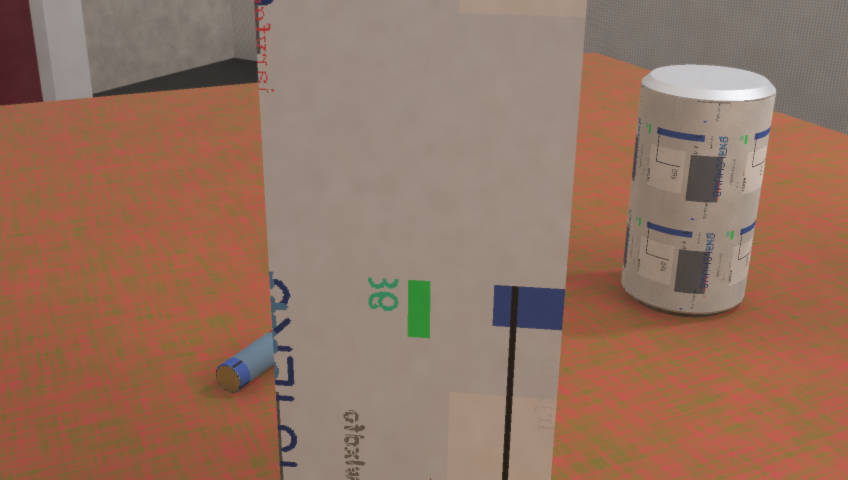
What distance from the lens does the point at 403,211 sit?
0.805ft

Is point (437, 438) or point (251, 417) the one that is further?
point (251, 417)

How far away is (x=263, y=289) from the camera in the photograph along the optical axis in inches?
20.84

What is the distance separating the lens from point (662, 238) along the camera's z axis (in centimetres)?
49.0

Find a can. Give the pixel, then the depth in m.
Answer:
(696, 187), 0.473 m

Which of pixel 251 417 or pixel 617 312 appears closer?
pixel 251 417

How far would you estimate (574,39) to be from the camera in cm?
22.4

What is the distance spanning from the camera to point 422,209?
0.245 metres

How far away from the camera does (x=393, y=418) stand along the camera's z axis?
27.0 centimetres

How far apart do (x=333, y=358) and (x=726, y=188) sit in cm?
27.8

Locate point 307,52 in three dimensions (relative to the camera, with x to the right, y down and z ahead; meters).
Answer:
(-0.028, -0.046, 0.233)

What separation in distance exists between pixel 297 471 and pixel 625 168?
20.07 inches

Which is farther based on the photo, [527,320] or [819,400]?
[819,400]

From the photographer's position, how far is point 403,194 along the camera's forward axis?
0.244 metres

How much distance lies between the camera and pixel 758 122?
1.527 ft

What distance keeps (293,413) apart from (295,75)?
98 mm

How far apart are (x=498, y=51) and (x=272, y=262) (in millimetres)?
83

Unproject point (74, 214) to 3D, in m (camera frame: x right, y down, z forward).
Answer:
(-0.232, -0.017, 0.632)
